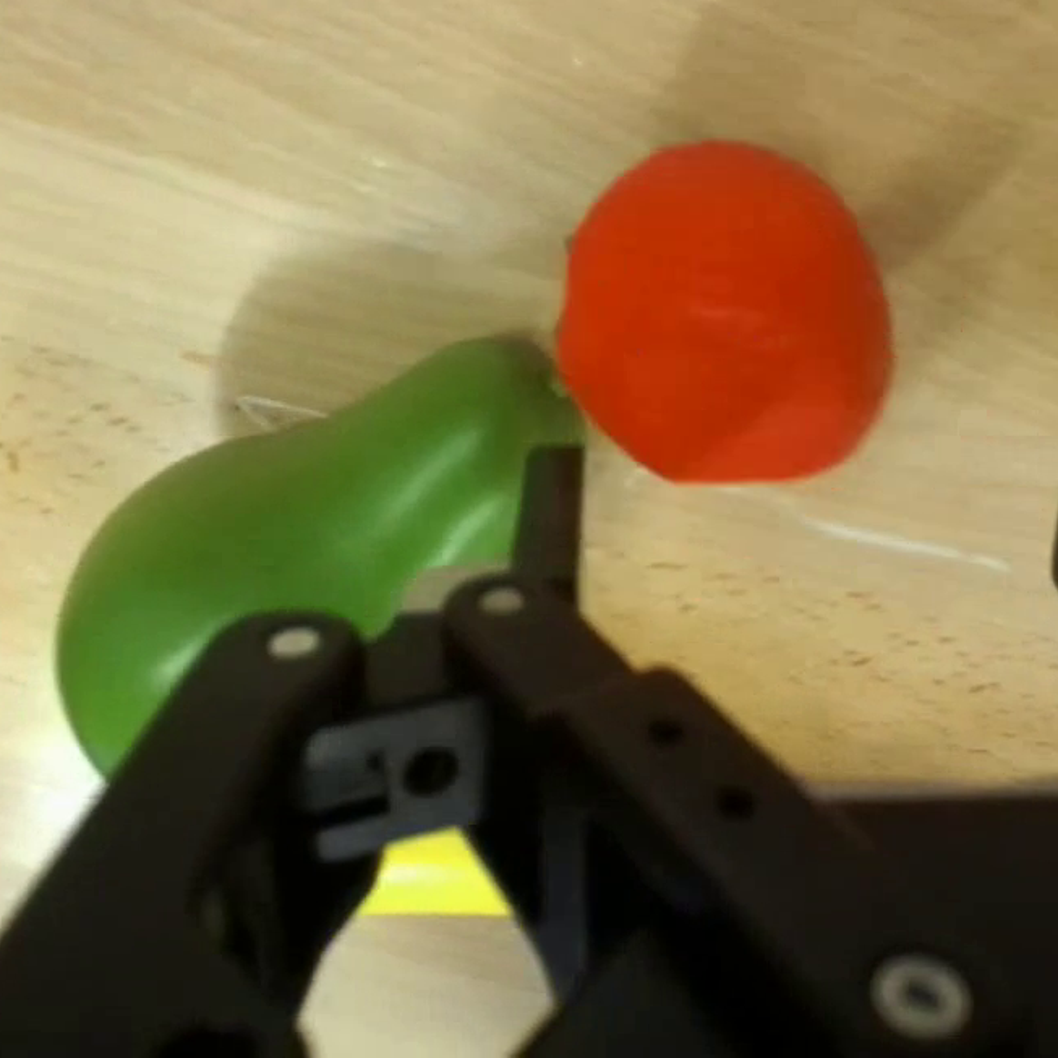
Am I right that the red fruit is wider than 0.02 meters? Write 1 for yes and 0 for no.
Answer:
1
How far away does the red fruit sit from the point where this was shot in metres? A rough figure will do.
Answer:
approximately 0.15 meters
